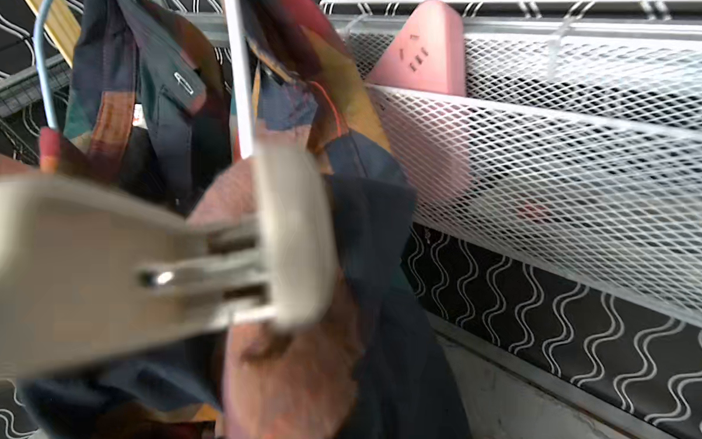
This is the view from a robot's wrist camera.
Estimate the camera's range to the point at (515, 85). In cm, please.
29.0 centimetres
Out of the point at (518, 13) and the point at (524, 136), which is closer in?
the point at (524, 136)
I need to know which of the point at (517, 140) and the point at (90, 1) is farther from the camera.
the point at (90, 1)
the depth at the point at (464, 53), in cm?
28.3 centimetres
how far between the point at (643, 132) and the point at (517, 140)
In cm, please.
6.0 centimetres
